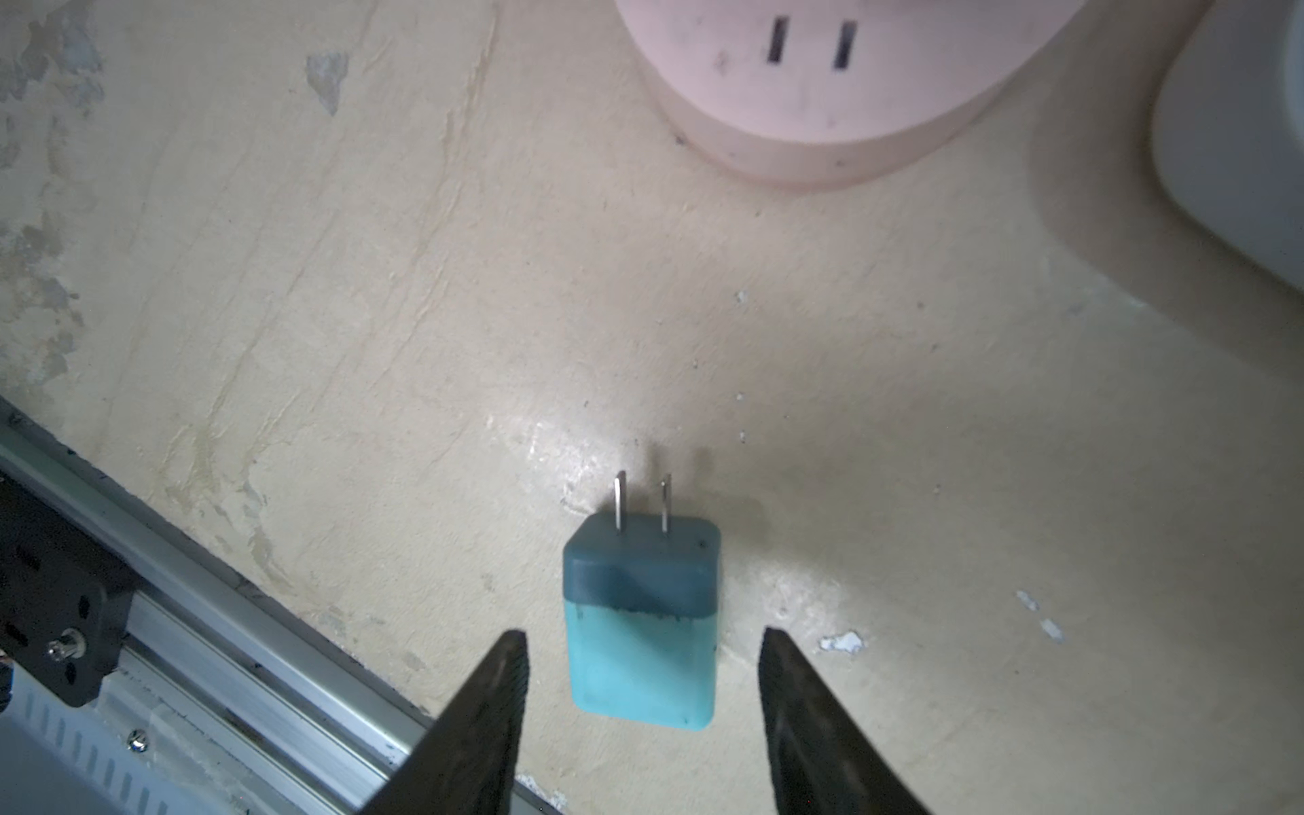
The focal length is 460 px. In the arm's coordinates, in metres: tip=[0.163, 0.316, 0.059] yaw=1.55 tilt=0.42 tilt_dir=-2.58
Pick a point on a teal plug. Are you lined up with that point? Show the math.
Teal plug: pixel (640, 564)
Spot straight below the gripper: (659, 608)
Gap right in the picture ≈ -0.004 m
Gap up in the picture ≈ 0.010 m
Picture right, in the arm's axes = (cos(yaw), sin(yaw)) = (cos(1.55), sin(1.55)) = (0.021, 1.000)
Picture up, in the arm's axes = (-sin(yaw), cos(yaw)) = (-1.000, 0.021)
Move = gap right × picture right + gap up × picture up = -0.004 × (0.021, 1.000) + 0.010 × (-1.000, 0.021) = (-0.010, -0.004) m
Target = tip + move = (0.163, 0.316) + (-0.010, -0.004) = (0.153, 0.312) m
Length of the move = √((-0.010)² + (-0.004)²) = 0.011 m
Lined up (within 0.02 m)? 0.011 < 0.02, so yes
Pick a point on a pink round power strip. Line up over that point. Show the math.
Pink round power strip: pixel (812, 92)
Spot straight below the gripper: (659, 608)
Gap right in the picture ≈ 0.032 m
Gap up in the picture ≈ 0.107 m
Picture right, in the arm's axes = (cos(yaw), sin(yaw)) = (cos(1.55), sin(1.55)) = (0.021, 1.000)
Picture up, in the arm's axes = (-sin(yaw), cos(yaw)) = (-1.000, 0.021)
Move = gap right × picture right + gap up × picture up = 0.032 × (0.021, 1.000) + 0.107 × (-1.000, 0.021) = (-0.106, 0.034) m
Target = tip + move = (0.163, 0.316) + (-0.106, 0.034) = (0.057, 0.350) m
Length of the move = √((-0.106)² + 0.034²) = 0.111 m
Lined up to begin with (within 0.02 m)? 0.111 ≥ 0.02, so no
